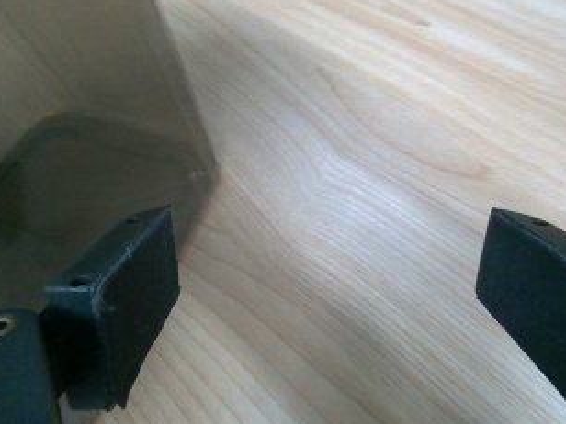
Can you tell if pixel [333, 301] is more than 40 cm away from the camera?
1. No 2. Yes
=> 1
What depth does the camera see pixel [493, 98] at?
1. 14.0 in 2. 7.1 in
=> 2
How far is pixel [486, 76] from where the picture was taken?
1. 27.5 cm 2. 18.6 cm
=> 2
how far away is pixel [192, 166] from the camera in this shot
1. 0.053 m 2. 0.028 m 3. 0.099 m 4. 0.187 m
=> 4
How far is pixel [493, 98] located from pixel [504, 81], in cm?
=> 1.1 cm.
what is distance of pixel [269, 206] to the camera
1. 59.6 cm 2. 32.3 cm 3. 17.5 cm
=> 3
